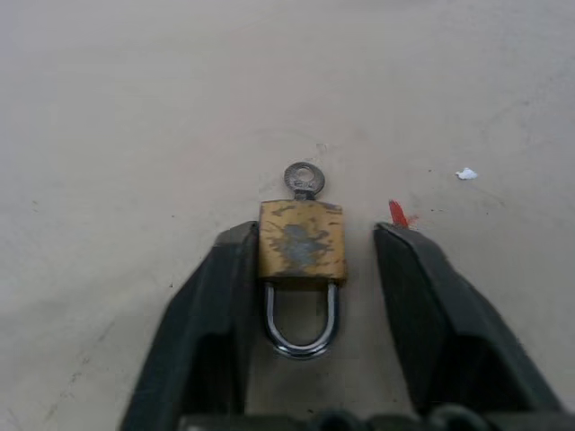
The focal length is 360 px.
[request] what is distance of the padlock at <302, 240> to the camera
Measure in cm.
[reply] 10.0 centimeters.
[request] Work out how far the surface at <426, 292> is from the camera's viewpoint. Measure in cm.
[reply] 7.3 centimeters.
[request] By what amount is the surface at <278, 52> deeper than the surface at <105, 272>, in cm?
[reply] 4.9 centimeters.
[request] Measure the straight-line distance from the padlock at <302, 240> to the surface at <154, 250>. Measure in cm.
[reply] 4.2 centimeters.
